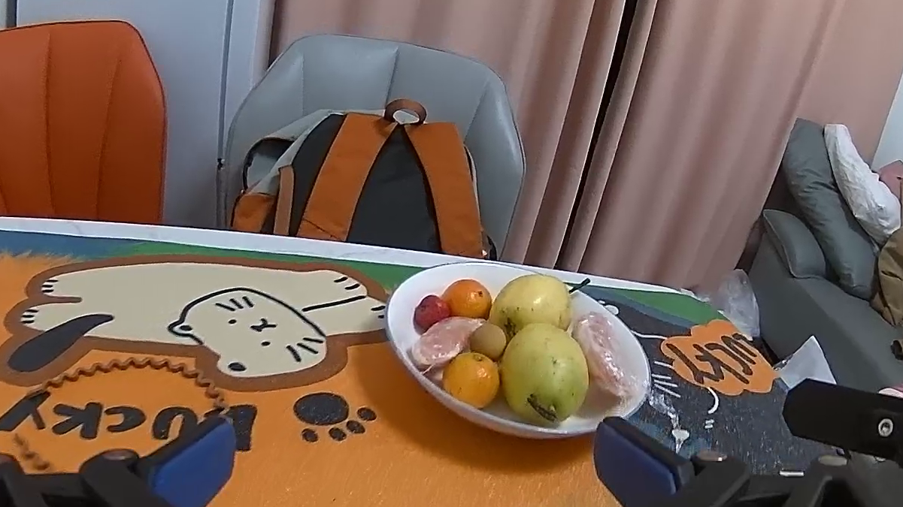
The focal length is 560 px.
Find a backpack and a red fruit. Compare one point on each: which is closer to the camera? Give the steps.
Backpack: at (353, 176), depth ~ 77.2 cm
Red fruit: at (432, 308), depth ~ 42.9 cm
Depths: 42.9 < 77.2
Closer to the camera: red fruit
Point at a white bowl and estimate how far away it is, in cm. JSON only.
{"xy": [495, 417], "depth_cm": 32.7}
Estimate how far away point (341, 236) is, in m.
0.732
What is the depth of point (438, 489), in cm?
32.1
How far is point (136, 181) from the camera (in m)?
0.917
